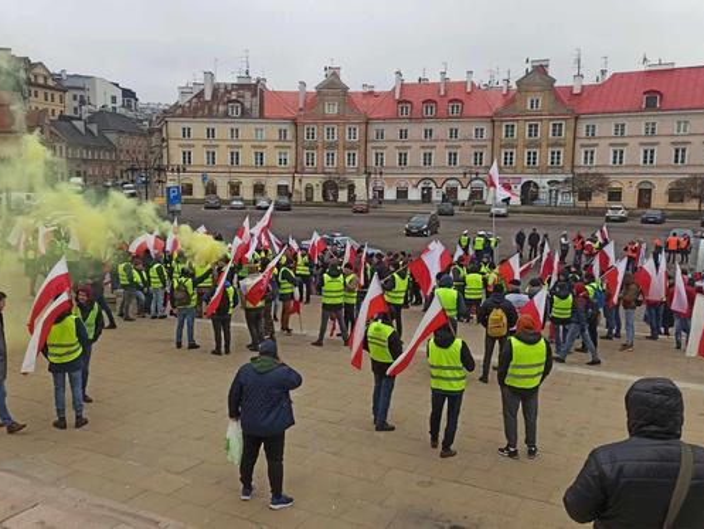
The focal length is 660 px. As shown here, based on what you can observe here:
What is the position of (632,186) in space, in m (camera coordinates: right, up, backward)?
(25.91, 7.22, -62.60)

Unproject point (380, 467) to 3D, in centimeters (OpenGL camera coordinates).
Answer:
(31, -227, -739)

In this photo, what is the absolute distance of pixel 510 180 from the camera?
6473 cm

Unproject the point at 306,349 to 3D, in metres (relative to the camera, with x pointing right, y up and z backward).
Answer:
(-0.92, -1.71, -13.19)

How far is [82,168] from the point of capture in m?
67.9

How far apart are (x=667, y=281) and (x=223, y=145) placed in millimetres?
58502

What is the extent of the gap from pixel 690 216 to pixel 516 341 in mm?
52052

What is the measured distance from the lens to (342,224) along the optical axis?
47.3 m

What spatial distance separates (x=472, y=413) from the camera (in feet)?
31.0

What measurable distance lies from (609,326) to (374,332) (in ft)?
29.4

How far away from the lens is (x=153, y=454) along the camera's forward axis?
7.49 metres

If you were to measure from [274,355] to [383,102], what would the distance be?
2577 inches

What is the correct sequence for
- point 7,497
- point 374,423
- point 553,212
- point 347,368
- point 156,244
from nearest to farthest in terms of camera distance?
point 7,497 → point 374,423 → point 347,368 → point 156,244 → point 553,212

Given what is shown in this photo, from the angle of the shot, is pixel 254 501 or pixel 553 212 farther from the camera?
pixel 553 212

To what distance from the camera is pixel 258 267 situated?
15.6 metres

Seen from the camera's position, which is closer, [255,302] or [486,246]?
[255,302]

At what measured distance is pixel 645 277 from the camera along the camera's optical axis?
15.1m

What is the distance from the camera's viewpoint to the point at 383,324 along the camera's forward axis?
27.8ft

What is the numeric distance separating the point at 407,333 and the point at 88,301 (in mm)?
8092

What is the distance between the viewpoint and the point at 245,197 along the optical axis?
6993 cm

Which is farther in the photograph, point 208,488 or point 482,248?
point 482,248

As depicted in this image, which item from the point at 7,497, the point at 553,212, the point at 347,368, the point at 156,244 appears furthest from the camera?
the point at 553,212

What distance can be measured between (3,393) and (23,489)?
2262mm
